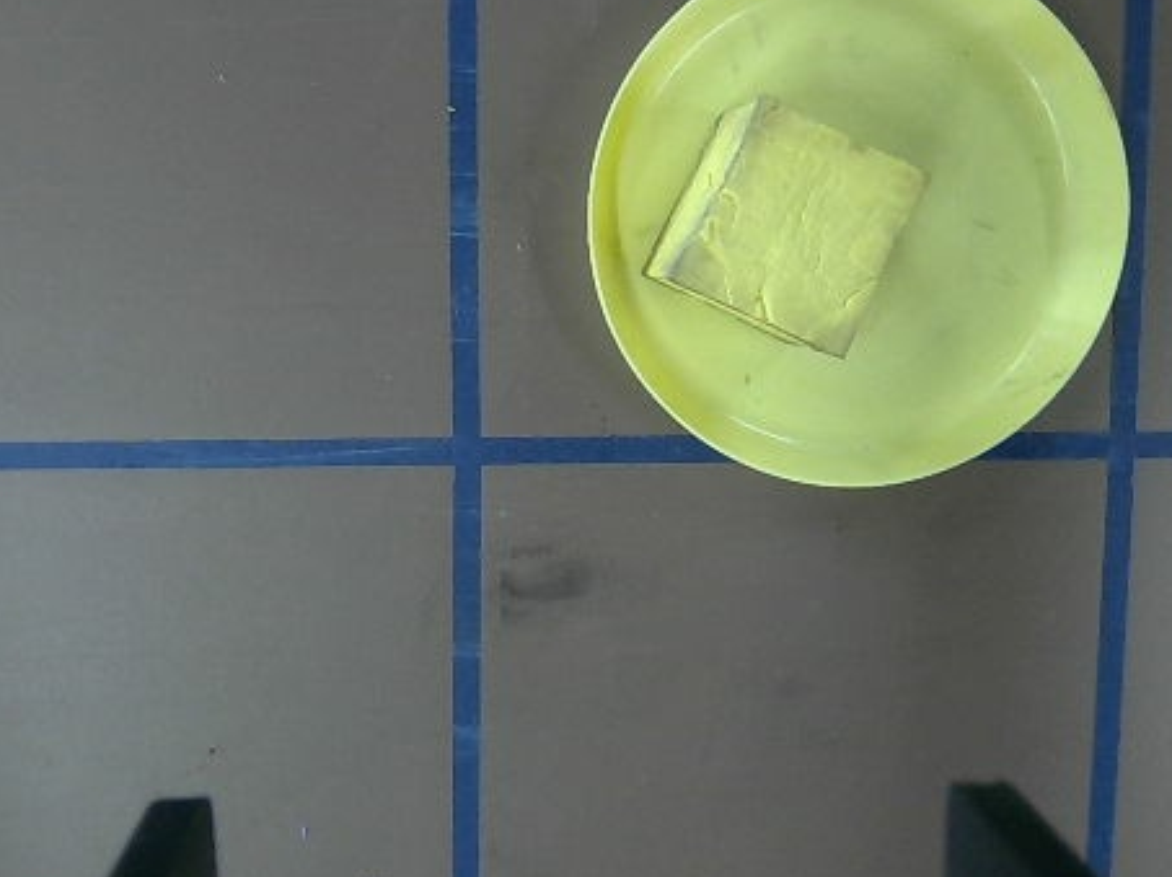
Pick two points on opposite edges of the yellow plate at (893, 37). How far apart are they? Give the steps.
Actual size ≈ 18.4 cm
Edge pixels: (588, 210), (1126, 210)
Size in pixels = 1126 − 588 = 538 px
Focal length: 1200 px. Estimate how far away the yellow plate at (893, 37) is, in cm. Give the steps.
Depth = focal length × actual size / size in pixels = 1200 × 18.4 / 538 = 41.0 cm
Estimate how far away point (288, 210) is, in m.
0.42
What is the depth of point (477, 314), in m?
0.42
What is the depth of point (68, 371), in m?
0.42
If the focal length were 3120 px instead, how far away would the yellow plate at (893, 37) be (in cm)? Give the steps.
Depth = focal length × actual size / size in pixels = 3120 × 18.4 / 538 = 106.7 cm
